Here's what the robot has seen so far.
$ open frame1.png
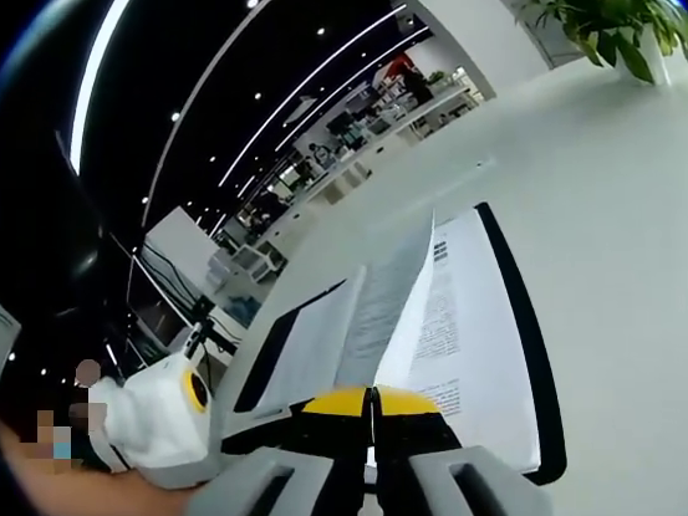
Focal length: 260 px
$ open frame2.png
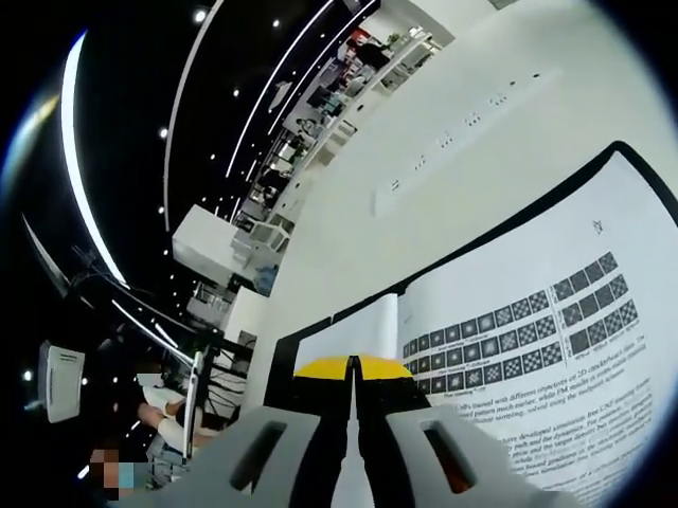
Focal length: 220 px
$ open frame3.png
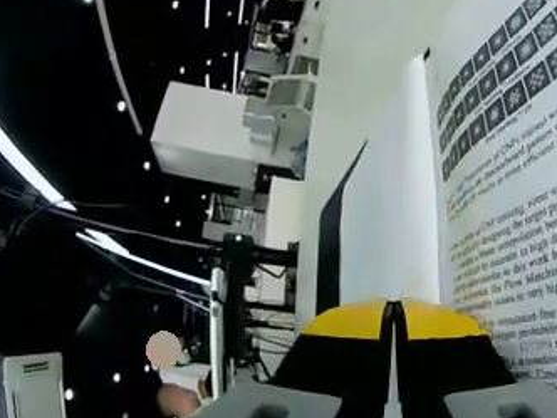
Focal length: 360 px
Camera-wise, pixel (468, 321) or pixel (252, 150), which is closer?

Pixel (468, 321)

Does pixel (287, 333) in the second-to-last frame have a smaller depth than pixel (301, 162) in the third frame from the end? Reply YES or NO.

YES

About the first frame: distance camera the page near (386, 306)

0.295 m

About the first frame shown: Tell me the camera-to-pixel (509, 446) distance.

0.092 m

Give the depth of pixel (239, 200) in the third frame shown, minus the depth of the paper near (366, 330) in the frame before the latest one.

5.260 m

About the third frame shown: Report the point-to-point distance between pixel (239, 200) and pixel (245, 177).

0.751 m

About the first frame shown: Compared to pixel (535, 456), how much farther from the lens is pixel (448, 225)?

0.246 m

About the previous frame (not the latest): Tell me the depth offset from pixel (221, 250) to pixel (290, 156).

1.223 m

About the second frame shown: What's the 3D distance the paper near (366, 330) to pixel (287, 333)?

0.218 m

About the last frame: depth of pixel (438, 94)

0.129 m

